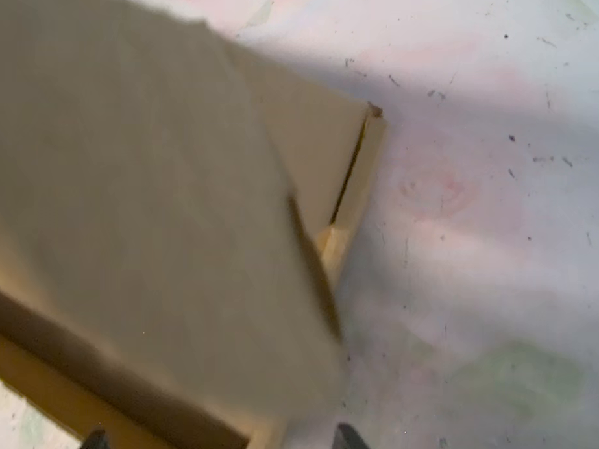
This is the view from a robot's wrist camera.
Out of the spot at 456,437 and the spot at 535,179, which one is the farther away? spot at 535,179
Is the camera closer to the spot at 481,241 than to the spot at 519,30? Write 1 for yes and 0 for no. 1
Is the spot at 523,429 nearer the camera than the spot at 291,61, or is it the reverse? spot at 523,429
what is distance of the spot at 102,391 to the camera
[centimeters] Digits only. 21.9
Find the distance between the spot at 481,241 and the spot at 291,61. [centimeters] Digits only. 15.4
